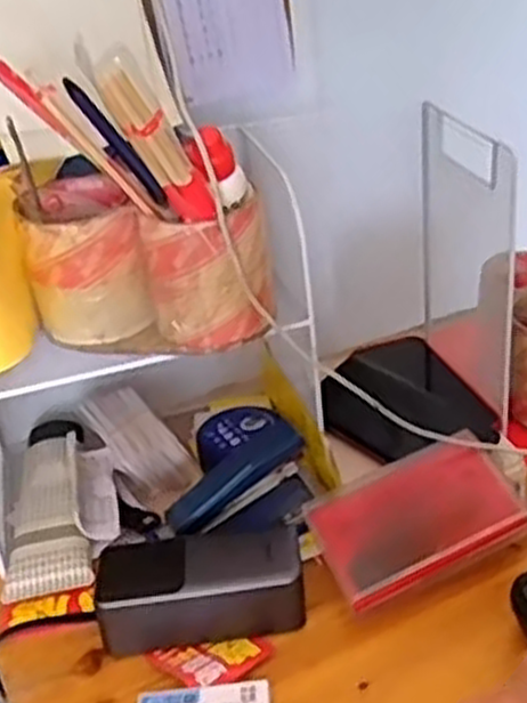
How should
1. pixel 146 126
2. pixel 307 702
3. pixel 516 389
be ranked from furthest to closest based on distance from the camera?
pixel 516 389, pixel 307 702, pixel 146 126

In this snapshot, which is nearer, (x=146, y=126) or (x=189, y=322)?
(x=146, y=126)

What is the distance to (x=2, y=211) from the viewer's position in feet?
1.845

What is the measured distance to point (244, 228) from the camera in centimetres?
56.5

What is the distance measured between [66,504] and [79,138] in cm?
26.8

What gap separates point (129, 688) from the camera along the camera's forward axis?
0.555 meters

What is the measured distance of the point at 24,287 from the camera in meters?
0.593

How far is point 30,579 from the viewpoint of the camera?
0.632 meters

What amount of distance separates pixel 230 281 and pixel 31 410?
0.276 metres

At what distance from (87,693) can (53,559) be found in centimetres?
10.7

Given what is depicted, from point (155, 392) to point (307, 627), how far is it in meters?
0.333

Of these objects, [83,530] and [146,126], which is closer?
[146,126]

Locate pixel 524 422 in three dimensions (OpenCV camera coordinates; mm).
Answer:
(215, 59, 720)

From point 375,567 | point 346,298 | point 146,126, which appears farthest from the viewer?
point 346,298

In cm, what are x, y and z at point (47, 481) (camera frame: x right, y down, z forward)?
(-15.8, 9.5, 68.8)

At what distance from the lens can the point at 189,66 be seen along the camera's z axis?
0.701 metres

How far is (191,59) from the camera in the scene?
0.700m

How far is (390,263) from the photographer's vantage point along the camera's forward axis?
897mm

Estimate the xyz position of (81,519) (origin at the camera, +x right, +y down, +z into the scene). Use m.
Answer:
(-0.127, 0.119, 0.657)

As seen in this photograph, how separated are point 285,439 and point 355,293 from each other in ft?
0.858

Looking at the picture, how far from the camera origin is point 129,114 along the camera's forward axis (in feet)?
1.523

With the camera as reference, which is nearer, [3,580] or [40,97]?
[40,97]

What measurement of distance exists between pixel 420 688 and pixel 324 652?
63 mm
